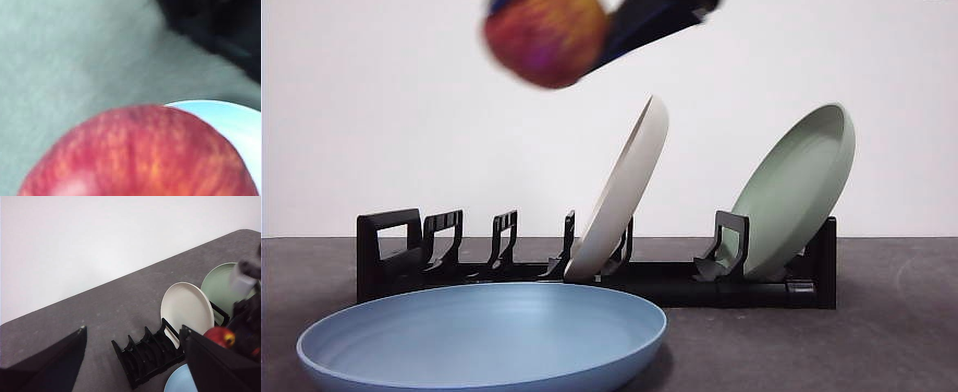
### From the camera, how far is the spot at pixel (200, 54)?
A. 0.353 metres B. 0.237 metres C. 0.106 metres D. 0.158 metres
A.

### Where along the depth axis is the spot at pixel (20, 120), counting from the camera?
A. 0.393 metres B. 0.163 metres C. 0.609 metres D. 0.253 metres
A.

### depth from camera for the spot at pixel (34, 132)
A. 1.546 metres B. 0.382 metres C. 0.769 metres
B.

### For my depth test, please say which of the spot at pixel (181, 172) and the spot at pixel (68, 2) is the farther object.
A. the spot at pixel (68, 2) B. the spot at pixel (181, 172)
A.

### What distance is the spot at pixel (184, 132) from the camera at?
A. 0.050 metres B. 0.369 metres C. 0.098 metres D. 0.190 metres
C.

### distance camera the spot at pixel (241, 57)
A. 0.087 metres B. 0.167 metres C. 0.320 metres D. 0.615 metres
C.

